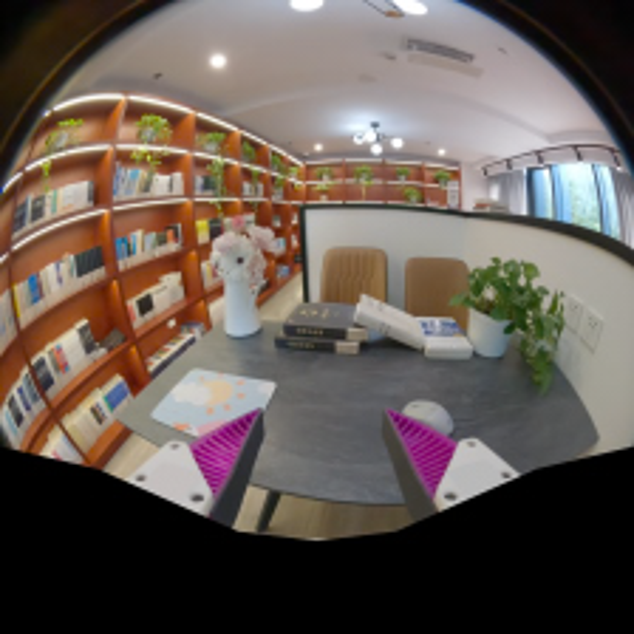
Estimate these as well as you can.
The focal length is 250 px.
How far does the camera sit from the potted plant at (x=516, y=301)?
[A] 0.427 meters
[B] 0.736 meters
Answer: A
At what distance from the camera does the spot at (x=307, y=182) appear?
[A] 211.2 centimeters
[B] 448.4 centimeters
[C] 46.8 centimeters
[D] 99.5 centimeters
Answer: B
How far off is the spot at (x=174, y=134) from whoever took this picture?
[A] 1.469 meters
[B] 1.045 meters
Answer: A
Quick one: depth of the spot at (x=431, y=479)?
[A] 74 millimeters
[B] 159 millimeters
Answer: A
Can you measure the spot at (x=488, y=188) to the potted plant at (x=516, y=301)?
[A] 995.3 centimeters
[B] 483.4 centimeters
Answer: B
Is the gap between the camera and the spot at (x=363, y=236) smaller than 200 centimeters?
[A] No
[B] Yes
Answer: B
